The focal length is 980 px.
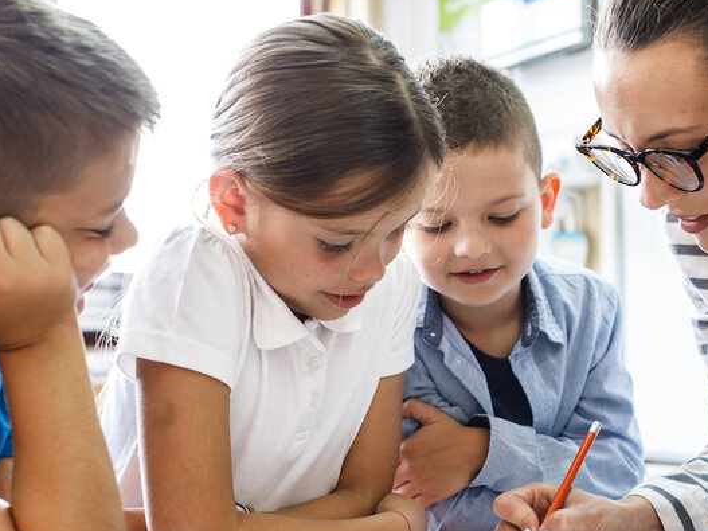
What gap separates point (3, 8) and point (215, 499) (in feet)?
1.46

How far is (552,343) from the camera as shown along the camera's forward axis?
135 cm

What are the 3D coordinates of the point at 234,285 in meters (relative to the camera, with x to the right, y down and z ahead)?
(-0.12, 0.02, 1.01)

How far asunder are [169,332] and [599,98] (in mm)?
527

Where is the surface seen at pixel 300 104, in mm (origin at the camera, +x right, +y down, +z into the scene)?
(-53, -161, 992)

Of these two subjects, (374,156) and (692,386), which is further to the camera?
(692,386)

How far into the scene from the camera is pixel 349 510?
103cm

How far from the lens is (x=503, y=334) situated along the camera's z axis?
139cm

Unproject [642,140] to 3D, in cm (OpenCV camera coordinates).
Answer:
(30, -13, 101)

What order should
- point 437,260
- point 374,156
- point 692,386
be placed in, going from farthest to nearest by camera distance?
1. point 692,386
2. point 437,260
3. point 374,156

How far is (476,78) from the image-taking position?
54.0 inches

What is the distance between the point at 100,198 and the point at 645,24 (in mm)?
573

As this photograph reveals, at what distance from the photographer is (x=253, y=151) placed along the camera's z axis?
101cm

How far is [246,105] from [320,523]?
0.43m

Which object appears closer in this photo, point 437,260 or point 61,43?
point 61,43

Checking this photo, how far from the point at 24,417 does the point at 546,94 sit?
7.22 ft

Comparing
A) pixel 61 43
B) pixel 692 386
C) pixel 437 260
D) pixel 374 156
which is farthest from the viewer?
pixel 692 386

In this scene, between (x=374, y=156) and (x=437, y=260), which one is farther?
(x=437, y=260)

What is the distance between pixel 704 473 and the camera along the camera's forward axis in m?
1.07

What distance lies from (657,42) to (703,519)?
19.7 inches

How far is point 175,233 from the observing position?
1036 millimetres

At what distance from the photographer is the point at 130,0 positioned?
9.88 ft

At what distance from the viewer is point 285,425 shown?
1.06m
